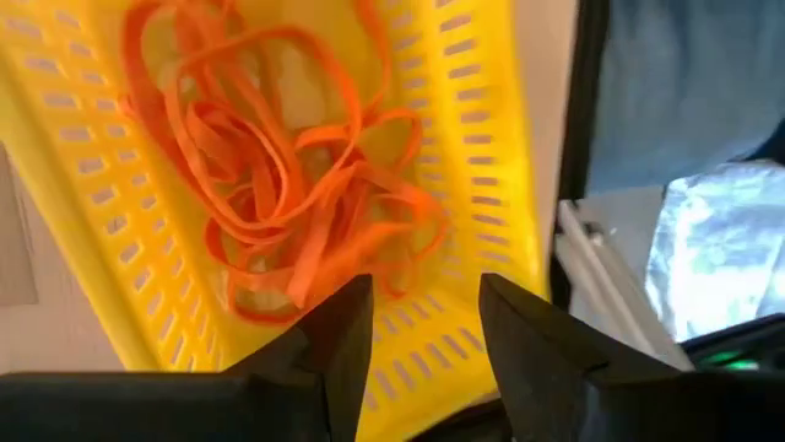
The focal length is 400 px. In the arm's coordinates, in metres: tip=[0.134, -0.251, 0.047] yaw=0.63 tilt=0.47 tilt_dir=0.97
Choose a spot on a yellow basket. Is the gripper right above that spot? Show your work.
Yellow basket: at (124, 216)
Where the gripper would land: (373, 255)
Gap right in the image ≈ -0.072 m
Gap up in the image ≈ 0.024 m
Image right, in the arm's axes = (cos(yaw), sin(yaw)) = (cos(0.63), sin(0.63)) = (0.808, 0.589)
Image up, in the arm's axes = (-sin(yaw), cos(yaw)) = (-0.589, 0.808)
Move = gap right · image right + gap up · image up = -0.072 · (0.808, 0.589) + 0.024 · (-0.589, 0.808) = (-0.072, -0.023) m
New position = tip + move = (0.134, -0.251) + (-0.072, -0.023) = (0.062, -0.274) m
Length of the move = √((-0.072)² + (-0.023)²) = 0.076 m
Lined up (within 0.02 m)? 0.076 ≥ 0.02, so no
